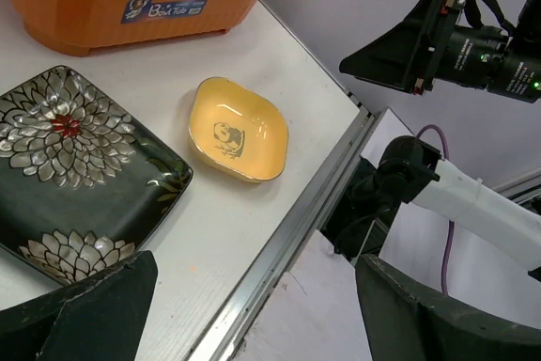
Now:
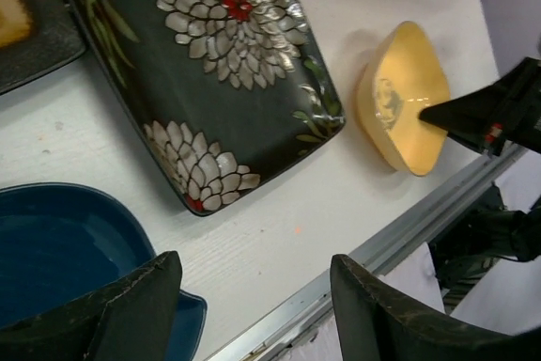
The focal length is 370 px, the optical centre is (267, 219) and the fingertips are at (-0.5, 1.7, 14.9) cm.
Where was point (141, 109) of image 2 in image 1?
[10, 236]
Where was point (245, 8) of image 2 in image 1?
[75, 125]
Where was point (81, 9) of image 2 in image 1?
out of view
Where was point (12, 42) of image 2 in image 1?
out of view
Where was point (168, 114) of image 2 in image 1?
[38, 230]
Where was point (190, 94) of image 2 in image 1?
[52, 207]
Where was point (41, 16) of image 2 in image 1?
out of view
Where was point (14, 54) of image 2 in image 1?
out of view
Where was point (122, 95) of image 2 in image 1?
out of view
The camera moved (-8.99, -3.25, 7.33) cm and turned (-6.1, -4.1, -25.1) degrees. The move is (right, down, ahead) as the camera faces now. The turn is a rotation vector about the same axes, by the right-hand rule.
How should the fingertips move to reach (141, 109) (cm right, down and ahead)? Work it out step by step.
Match in image 1: (10, 236)
Lens distortion: small
Corrected for the turn = (10, 236) rotated by (6.1, 4.1, 25.1) degrees = (68, 96)
Shift in x = 68 − 141 = -73 px
Pixels from centre = 68 − 267 = -199 px
Depth = (focal length × move right − pixels from centre × move ahead) / shift = (370 × (-8.99) − (-199) × 7.33) / (-73) = (-3326.3 − (-1458.67)) / (-73) = -1867.63 / (-73) = 25.6 cm
Right of the camera = (x − centre x) × depth / focal length = (141 − 267) × 25.6 / 370 = -8.7 cm
Down from the camera = (y − centre y) × depth / focal length = (109 − 219) × 25.6 / 370 = -7.6 cm
From the fingertips = (right, down, depth) − fingertips = (-8.7, -7.6, 25.6) − (-0.5, 1.7, 14.9) = (-8.2, -9.3, 10.7) cm
Between the fingers? no
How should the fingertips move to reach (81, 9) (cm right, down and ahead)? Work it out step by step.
Match in image 1: out of view, so can't triangulate
Estimated depth ≈ 22.9 cm
Right of the camera ≈ -11.7 cm
Down from the camera ≈ -13.2 cm
From the fingertips = (right, down, depth) − fingertips = (-11.7, -13.2, 22.9) − (-0.5, 1.7, 14.9) = (-11.2, -14.9, 8.0) cm
Between the fingers? no
